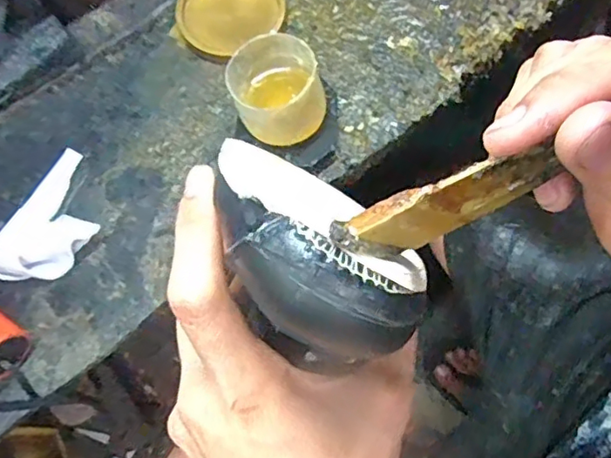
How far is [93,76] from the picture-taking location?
53.3 centimetres

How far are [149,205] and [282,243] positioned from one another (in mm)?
335

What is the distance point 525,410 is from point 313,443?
1.054ft

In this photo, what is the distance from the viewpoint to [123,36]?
0.54 metres

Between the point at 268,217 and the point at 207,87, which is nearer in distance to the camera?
the point at 268,217

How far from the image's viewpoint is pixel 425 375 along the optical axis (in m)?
0.51

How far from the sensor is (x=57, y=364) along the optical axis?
451 millimetres

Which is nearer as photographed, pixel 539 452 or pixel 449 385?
pixel 539 452

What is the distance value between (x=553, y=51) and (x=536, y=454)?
0.39 m

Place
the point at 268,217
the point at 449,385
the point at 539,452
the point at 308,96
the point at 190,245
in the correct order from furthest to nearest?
the point at 449,385 → the point at 539,452 → the point at 308,96 → the point at 190,245 → the point at 268,217

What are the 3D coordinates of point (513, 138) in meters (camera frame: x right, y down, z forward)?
(0.057, -0.025, 0.147)

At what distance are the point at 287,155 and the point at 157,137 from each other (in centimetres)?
12.1

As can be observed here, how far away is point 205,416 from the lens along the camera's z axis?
0.23 metres

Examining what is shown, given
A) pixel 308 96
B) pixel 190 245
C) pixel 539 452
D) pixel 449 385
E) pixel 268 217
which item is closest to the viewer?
pixel 268 217

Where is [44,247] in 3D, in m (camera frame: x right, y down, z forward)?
(-0.186, 0.011, 0.463)

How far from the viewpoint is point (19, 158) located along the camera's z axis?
1.703 ft

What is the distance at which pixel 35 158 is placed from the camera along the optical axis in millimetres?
516

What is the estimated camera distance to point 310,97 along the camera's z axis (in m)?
0.42

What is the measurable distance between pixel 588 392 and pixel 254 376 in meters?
0.37

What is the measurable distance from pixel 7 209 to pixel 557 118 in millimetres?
468

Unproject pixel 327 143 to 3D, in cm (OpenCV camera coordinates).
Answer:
(2.0, -7.0, 46.2)

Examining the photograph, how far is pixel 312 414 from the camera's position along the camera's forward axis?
0.23 metres
